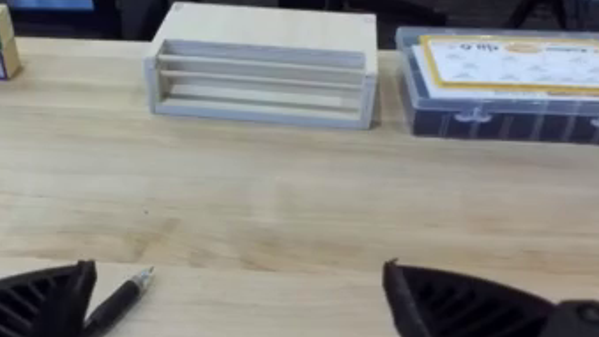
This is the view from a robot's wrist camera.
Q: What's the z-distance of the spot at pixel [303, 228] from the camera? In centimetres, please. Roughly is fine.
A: 43 centimetres
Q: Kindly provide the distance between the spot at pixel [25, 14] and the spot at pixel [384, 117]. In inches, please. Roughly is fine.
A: 45 inches
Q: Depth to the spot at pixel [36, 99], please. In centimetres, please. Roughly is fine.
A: 55 centimetres
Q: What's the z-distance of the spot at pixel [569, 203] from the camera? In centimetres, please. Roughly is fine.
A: 48 centimetres
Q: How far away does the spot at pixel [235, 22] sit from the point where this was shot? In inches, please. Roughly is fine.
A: 22 inches
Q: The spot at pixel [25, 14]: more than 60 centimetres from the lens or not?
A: yes
